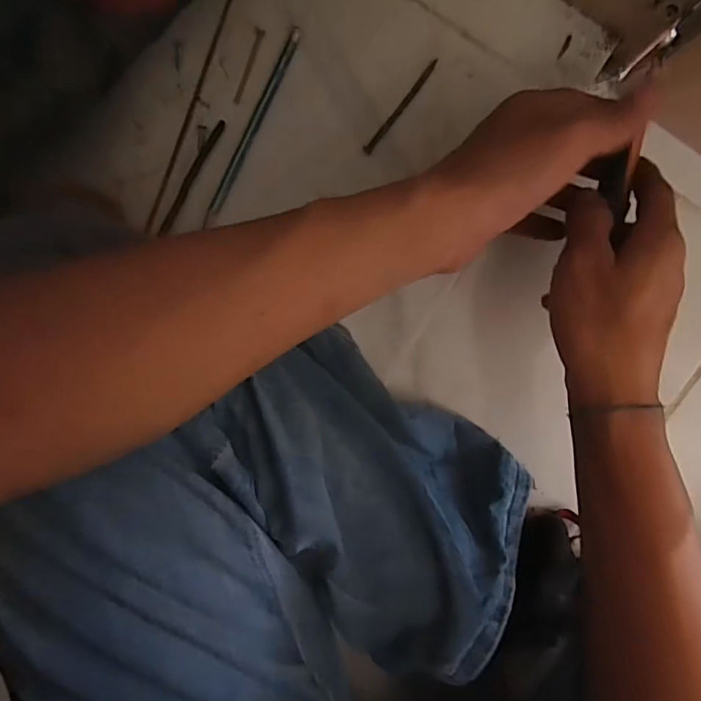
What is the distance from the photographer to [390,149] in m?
0.354

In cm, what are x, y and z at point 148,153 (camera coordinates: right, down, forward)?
(-15.2, -14.7, 36.5)

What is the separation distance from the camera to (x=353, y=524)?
11.94 inches

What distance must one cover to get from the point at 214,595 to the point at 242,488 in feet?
0.207

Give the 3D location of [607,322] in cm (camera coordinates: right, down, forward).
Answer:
(13.2, -1.5, 25.0)

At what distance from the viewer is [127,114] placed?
352 mm

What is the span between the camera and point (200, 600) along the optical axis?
262 millimetres

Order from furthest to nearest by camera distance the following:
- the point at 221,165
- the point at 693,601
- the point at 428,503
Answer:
the point at 221,165, the point at 428,503, the point at 693,601

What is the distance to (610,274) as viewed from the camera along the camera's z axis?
25.6 centimetres

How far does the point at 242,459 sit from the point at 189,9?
0.313 metres

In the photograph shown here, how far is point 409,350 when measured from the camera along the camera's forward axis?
15.10 inches

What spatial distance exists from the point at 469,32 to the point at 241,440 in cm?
31.3

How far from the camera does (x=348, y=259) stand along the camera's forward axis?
0.223 m

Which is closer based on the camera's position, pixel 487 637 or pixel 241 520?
pixel 241 520

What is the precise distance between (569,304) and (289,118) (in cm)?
23.4

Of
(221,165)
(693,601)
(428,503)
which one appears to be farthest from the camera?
(221,165)

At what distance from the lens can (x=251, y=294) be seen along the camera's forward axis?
0.203 metres

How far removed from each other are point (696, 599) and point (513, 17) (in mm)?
367

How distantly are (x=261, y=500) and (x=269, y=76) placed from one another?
29.3 centimetres

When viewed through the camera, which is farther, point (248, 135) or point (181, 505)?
point (248, 135)

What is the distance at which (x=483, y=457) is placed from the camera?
14.62 inches

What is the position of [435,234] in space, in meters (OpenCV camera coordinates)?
(0.042, -0.057, 0.241)

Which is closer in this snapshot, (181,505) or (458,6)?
(181,505)
